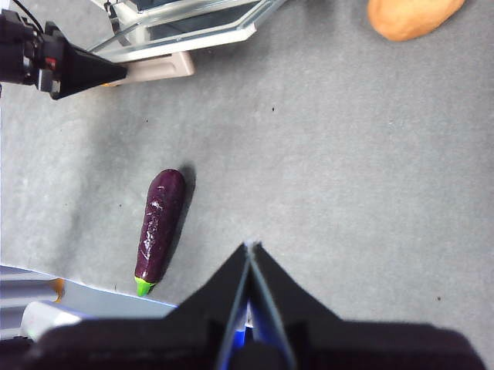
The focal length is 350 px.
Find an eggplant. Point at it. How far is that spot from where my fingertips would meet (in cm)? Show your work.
Where the fingertips would meet: pixel (252, 250), depth ≈ 13.4 cm
Eggplant: pixel (160, 224), depth ≈ 43.8 cm
Forward = object depth - fingertip depth = 43.8 - 13.4 = 30.4 cm
Right of the fingertips ≈ -11.6 cm
Down from the fingertips ≈ 2.6 cm
Total distance = √(forward² + right² + down²) = √(30.4² + (-11.6)² + 2.6²) = 32.6 cm
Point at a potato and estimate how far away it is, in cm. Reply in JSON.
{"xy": [410, 15], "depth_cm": 32.5}
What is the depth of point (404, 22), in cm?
33.2
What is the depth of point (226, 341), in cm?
7.8
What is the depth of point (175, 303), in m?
0.443
